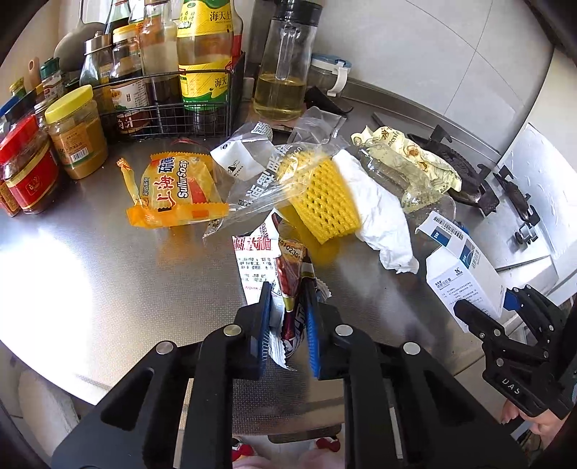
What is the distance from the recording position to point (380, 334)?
0.16 m

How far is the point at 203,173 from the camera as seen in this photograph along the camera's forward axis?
0.17m

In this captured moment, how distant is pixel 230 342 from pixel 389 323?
14.6 centimetres

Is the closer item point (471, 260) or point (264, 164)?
point (471, 260)

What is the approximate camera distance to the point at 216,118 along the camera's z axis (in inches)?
9.68

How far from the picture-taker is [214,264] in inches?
6.58

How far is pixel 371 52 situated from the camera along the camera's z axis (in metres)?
0.38

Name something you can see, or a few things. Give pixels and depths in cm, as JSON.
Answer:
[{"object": "crumpled red snack wrapper", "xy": [284, 277], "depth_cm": 10.1}]

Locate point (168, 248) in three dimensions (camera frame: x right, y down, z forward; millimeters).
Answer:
(-100, 14, 166)

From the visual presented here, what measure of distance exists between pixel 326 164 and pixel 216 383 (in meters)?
0.19

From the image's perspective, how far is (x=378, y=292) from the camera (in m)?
0.18

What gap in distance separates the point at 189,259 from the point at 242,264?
0.07 meters

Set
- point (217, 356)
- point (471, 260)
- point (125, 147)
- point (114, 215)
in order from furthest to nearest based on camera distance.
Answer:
point (125, 147), point (114, 215), point (471, 260), point (217, 356)

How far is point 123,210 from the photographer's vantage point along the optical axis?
176 millimetres

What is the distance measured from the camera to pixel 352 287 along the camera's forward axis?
0.582 ft

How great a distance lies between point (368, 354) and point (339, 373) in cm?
1.2

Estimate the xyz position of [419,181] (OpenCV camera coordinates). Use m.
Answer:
(0.161, -0.062, 0.234)

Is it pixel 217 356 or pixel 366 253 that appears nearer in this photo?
pixel 217 356
